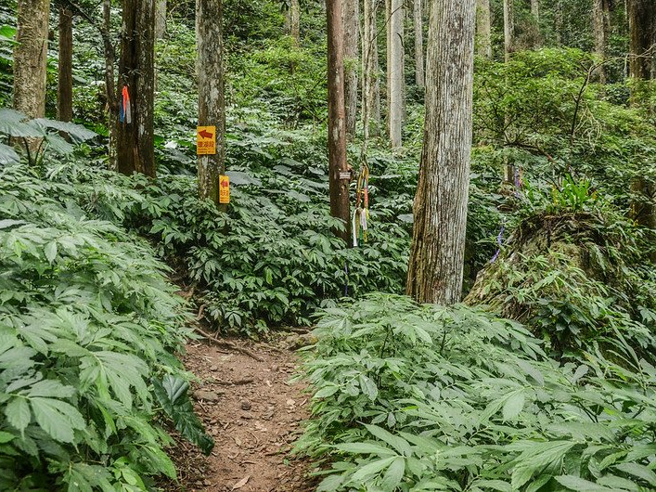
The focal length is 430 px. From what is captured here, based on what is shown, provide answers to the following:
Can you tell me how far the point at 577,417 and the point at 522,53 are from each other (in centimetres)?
817

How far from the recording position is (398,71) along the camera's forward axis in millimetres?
12631

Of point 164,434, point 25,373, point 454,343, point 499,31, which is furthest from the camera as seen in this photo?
point 499,31

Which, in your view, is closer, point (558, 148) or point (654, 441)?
point (654, 441)

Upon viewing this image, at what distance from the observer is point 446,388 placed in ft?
8.30

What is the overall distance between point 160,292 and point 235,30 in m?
17.3

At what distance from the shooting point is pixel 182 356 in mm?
4568

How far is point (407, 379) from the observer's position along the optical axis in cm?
278

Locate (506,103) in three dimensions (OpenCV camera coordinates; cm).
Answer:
(319, -255, 772)

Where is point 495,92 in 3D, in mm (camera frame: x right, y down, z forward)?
(3146, -2876, 8069)

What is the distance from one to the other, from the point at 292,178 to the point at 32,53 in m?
4.80

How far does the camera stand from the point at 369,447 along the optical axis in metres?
1.53

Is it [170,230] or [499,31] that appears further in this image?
[499,31]

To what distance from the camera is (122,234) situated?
3775mm

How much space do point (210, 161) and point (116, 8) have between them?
1288 centimetres

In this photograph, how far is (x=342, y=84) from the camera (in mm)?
6902

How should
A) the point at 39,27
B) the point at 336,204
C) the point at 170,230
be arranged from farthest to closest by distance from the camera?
1. the point at 336,204
2. the point at 170,230
3. the point at 39,27

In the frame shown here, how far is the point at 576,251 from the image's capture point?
507cm

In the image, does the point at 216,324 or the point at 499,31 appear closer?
the point at 216,324

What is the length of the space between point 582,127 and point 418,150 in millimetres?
3935

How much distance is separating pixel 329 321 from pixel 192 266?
11.0 ft

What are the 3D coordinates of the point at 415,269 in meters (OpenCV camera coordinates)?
(0.99, 0.27, 4.92)

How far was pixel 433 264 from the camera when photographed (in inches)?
187
